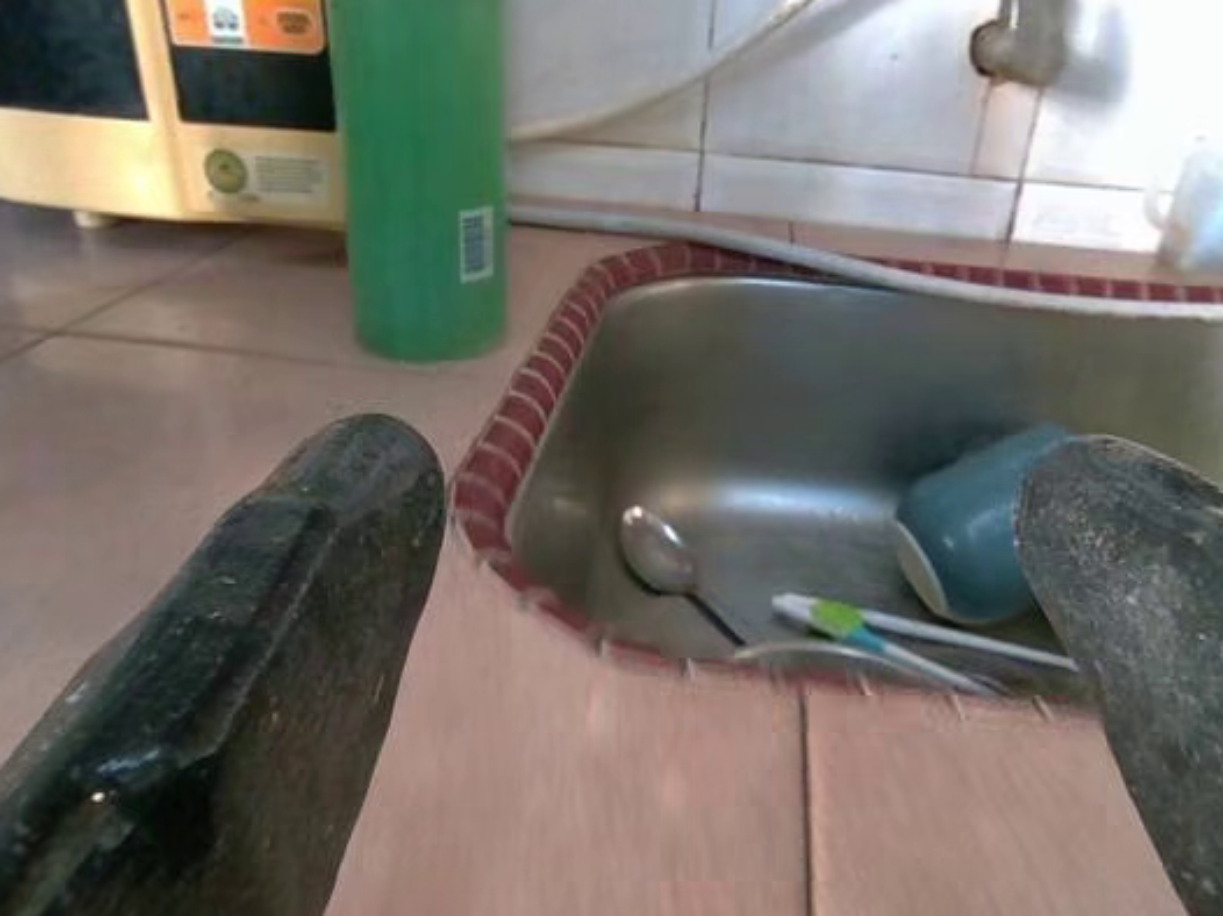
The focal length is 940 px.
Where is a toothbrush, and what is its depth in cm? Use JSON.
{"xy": [896, 626], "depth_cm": 46.9}
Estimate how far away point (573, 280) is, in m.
0.455
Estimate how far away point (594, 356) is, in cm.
42.4
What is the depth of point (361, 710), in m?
0.080
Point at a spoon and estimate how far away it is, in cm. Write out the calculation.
Position in the image: (666, 549)
Edges: (622, 521), (744, 642)
Apparent size = √((744 - 622)² + (642 - 521)²) = 172 px
Physical size ≈ 8.9 cm
Distance = focal length · physical size / apparent size = 940 · 8.9 / 172 = 48.6 cm
